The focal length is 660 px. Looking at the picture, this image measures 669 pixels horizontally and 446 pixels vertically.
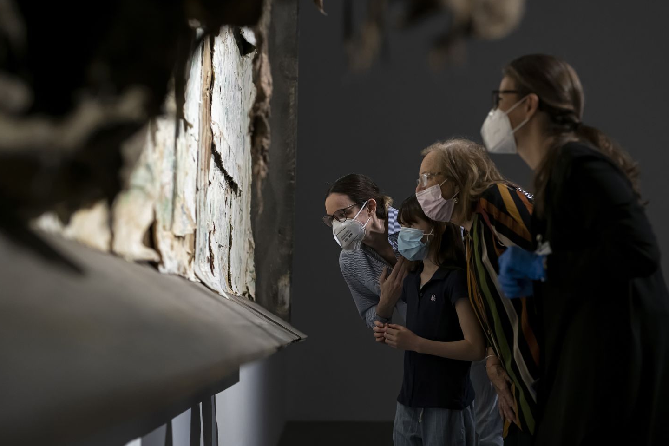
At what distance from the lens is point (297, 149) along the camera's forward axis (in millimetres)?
6286

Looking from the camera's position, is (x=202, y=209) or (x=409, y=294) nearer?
(x=202, y=209)

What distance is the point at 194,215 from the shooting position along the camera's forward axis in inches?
42.7

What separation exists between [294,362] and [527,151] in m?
4.89

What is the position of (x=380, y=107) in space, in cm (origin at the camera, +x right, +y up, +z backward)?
(43, 110, -626)

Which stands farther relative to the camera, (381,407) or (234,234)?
(381,407)

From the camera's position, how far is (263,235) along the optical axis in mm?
2461

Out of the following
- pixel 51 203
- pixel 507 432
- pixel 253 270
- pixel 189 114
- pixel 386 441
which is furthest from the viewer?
pixel 386 441

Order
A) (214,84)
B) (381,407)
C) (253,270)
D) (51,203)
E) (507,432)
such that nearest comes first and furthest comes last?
(51,203), (214,84), (507,432), (253,270), (381,407)

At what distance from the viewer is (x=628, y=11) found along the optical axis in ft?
20.5

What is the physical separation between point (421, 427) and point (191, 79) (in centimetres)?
151

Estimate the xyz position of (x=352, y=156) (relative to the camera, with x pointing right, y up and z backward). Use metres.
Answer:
(0.17, 0.63, -6.26)

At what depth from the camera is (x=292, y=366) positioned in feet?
19.8

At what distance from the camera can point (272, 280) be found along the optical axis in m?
2.46

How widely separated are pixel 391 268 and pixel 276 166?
620mm

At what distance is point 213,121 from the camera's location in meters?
1.28

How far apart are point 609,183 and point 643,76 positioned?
571 cm

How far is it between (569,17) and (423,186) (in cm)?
501

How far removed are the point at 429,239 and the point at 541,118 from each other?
967 mm

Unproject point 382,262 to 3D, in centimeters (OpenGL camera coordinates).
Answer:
(20, -16, -274)

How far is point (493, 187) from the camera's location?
1675mm

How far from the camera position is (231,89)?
5.13 feet

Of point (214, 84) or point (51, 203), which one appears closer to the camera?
point (51, 203)
